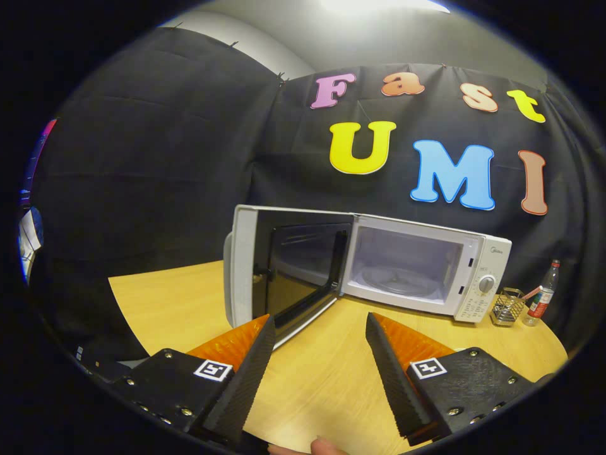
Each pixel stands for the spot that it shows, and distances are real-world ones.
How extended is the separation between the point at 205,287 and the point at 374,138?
0.890m

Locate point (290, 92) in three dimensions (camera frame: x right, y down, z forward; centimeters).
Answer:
(-11.0, -100.6, 107.2)

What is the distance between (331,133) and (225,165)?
1.843 ft

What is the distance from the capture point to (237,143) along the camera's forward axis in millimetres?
995

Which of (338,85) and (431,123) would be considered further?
(338,85)

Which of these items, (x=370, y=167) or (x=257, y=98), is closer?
(x=370, y=167)

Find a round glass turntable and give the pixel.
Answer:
(395, 282)

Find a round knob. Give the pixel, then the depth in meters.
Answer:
[485,284], 0.290 meters

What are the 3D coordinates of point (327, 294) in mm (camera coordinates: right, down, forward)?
(52, 166, 421)

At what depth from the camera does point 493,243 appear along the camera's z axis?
28.6cm

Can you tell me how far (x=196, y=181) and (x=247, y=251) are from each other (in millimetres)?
855

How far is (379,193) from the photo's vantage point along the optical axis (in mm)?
771

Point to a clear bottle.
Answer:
(543, 294)

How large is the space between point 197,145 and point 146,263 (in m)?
0.660

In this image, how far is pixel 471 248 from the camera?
0.316 metres

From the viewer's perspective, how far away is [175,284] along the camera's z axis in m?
0.444

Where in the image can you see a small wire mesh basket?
(508, 307)

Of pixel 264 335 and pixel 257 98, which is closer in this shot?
pixel 264 335

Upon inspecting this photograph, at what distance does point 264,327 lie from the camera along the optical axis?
119 mm

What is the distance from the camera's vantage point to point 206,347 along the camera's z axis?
0.279 feet

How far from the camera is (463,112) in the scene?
550 mm
